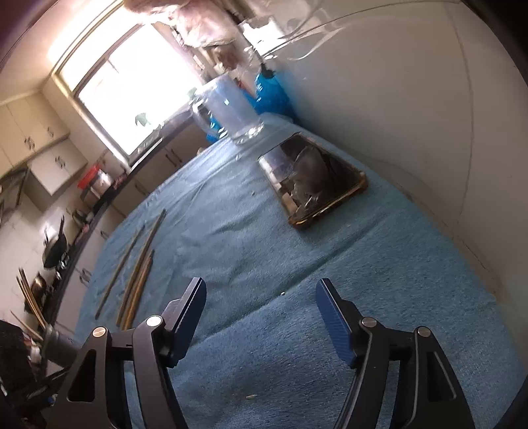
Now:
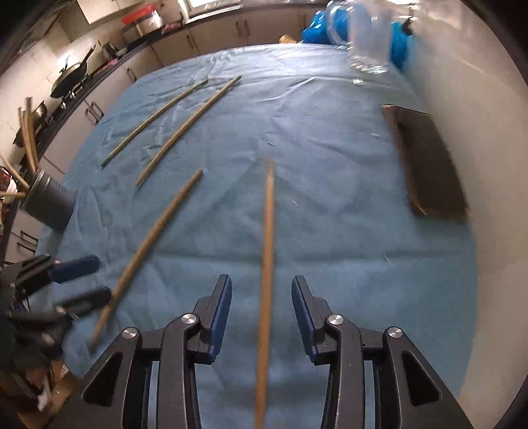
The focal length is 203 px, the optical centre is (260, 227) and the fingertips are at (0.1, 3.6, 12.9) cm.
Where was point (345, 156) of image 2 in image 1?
[231, 230]
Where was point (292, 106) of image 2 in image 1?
[193, 215]
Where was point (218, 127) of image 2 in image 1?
[153, 260]
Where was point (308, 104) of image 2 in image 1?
[203, 205]
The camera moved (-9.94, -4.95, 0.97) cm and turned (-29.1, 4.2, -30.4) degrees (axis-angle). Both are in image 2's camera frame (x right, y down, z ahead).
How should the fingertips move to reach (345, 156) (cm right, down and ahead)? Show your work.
Match in image 1: (231, 230)
Lens distortion: too large to triangulate
Estimated depth ~ 17.8 cm
Right of the camera ~ 8.4 cm
Down from the camera ~ -7.0 cm
Offset = (right, down, depth) - fingertips = (8.4, -7.0, 17.8) - (0.1, 3.6, 12.9) = (8.3, -10.6, 4.9) cm
Between the fingers? no
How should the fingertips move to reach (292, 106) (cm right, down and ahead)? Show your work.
Match in image 1: (193, 215)
Lens distortion: too large to triangulate
Estimated depth ~ 21.9 cm
Right of the camera ~ 4.0 cm
Down from the camera ~ -15.2 cm
Offset = (right, down, depth) - fingertips = (4.0, -15.2, 21.9) - (0.1, 3.6, 12.9) = (3.9, -18.8, 9.0) cm
Between the fingers? no
